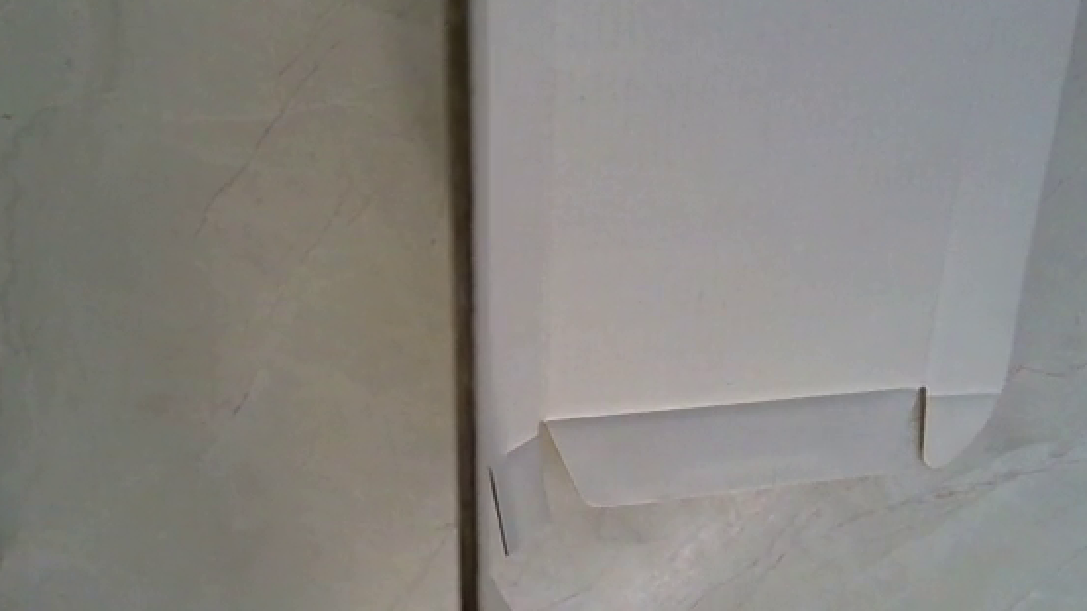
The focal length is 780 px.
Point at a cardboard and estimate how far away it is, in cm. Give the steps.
Pixel: (761, 140)
Edge pixels: (476, 234), (1030, 234)
Size in the image = 1030 − 476 = 554 px
Physical size ≈ 18.2 cm
Depth = focal length × physical size / size in the image = 780 × 18.2 / 554 = 25.6 cm
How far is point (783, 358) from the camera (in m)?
0.249
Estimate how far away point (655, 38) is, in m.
0.230
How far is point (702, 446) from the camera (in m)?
0.251
